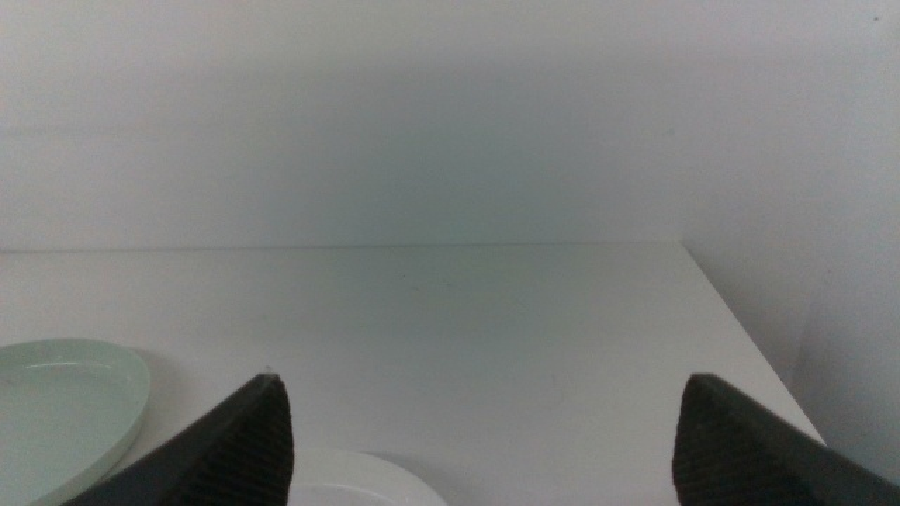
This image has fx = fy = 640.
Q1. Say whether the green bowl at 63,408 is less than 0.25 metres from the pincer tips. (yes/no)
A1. No.

